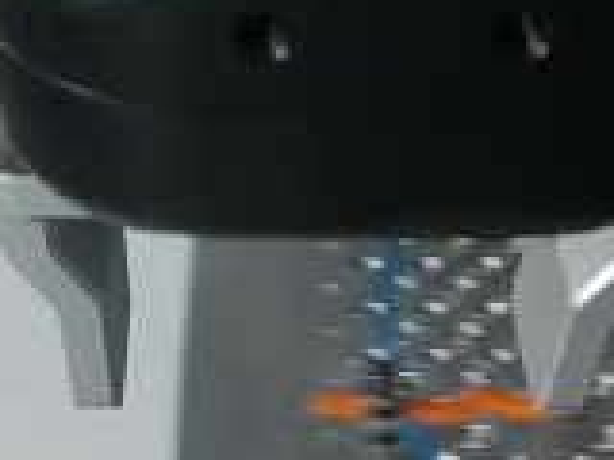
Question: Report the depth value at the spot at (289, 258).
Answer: ~40.9cm

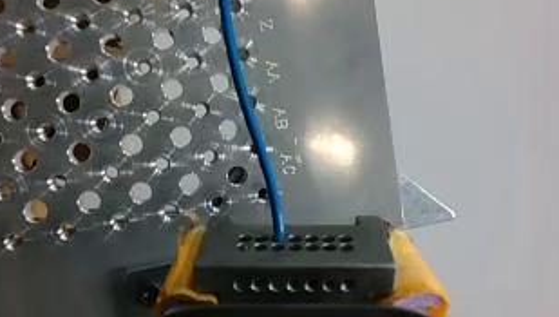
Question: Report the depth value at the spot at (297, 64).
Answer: ~23.5cm

